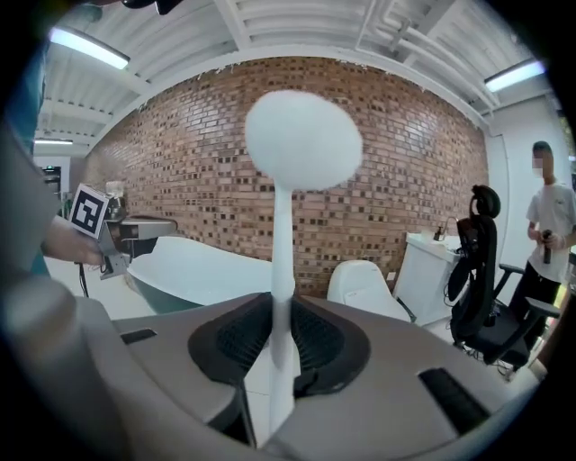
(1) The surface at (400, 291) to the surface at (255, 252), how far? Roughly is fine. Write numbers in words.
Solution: one hundred forty-six centimetres
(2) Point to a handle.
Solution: (282, 271)
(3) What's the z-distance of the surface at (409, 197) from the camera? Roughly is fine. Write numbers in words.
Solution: ninety-four centimetres
